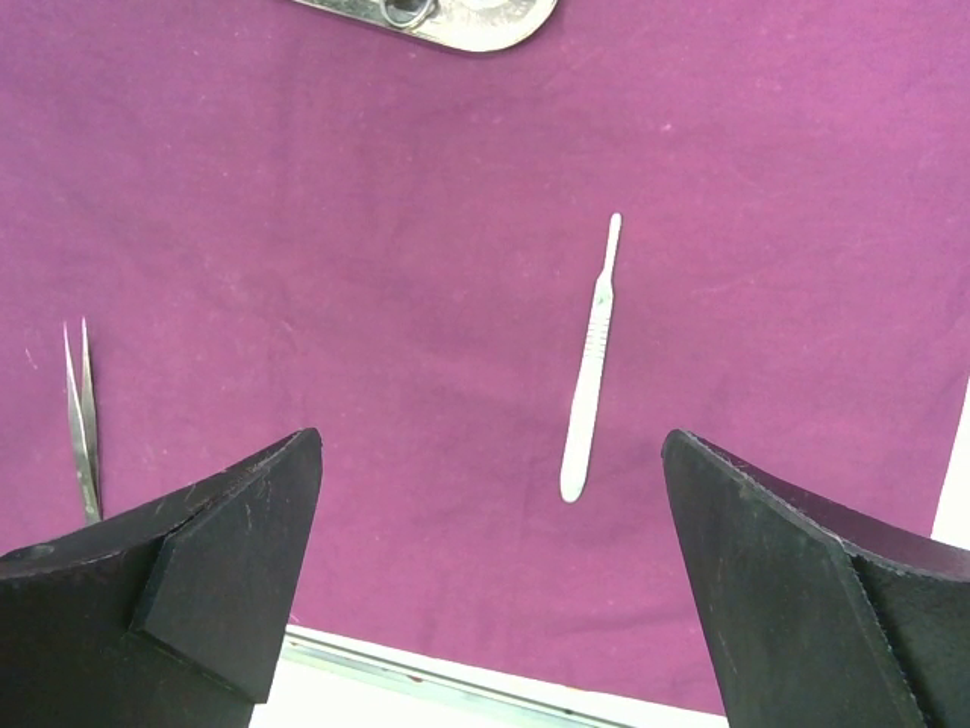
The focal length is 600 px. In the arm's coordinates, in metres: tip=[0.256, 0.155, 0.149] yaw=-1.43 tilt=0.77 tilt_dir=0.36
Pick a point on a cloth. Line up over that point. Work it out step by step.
Cloth: at (314, 219)
Spot straight below the gripper: (554, 374)
Gap right in the image ≈ -0.118 m
Gap up in the image ≈ 0.074 m
Image right, in the arm's axes = (cos(yaw), sin(yaw)) = (cos(-1.43), sin(-1.43)) = (0.140, -0.990)
Image up, in the arm's axes = (-sin(yaw), cos(yaw)) = (0.990, 0.140)
Move = gap right × image right + gap up × image up = -0.118 × (0.140, -0.990) + 0.074 × (0.990, 0.140) = (0.057, 0.127) m
Target = tip + move = (0.256, 0.155) + (0.057, 0.127) = (0.313, 0.282) m
Distance to move = √(0.057² + 0.127²) = 0.139 m
Lined up to begin with (within 0.02 m)? 0.139 ≥ 0.02, so no
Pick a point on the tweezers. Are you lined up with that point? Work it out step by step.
Tweezers: at (82, 417)
Spot straight below the gripper: (554, 374)
Gap right in the image ≈ -0.271 m
Gap up in the image ≈ -0.031 m
Image right, in the arm's axes = (cos(yaw), sin(yaw)) = (cos(-1.43), sin(-1.43)) = (0.140, -0.990)
Image up, in the arm's axes = (-sin(yaw), cos(yaw)) = (0.990, 0.140)
Move = gap right × image right + gap up × image up = -0.271 × (0.140, -0.990) + (-0.031) × (0.990, 0.140) = (-0.069, 0.264) m
Target = tip + move = (0.256, 0.155) + (-0.069, 0.264) = (0.187, 0.419) m
Distance to move = √((-0.069)² + 0.264²) = 0.273 m
Lined up (within 0.02 m)? 0.273 ≥ 0.02, so no
